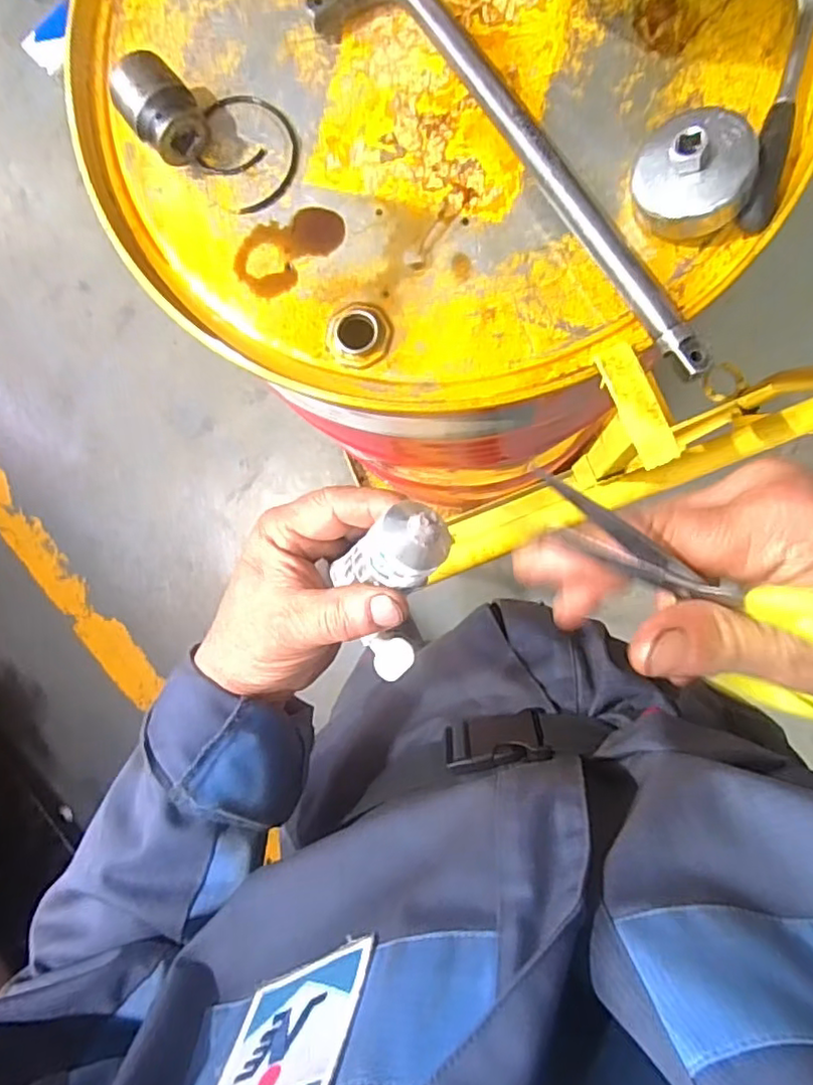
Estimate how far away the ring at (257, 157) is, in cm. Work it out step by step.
Edge pixels: (247, 95), (247, 215)
Actual span across the view ~ 9.3 cm
Apparent span = 215 - 95 = 120 px
Focal length ~ 630 px
Distance = focal length * actual span / apparent span = 630 * 9.3 / 120 = 48.8 cm
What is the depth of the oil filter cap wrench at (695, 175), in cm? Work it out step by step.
Edge pixels: (695, 109), (695, 241)
Actual span across the view ~ 8.9 cm
Apparent span = 241 - 109 = 132 px
Distance = focal length * actual span / apparent span = 630 * 8.9 / 132 = 42.5 cm
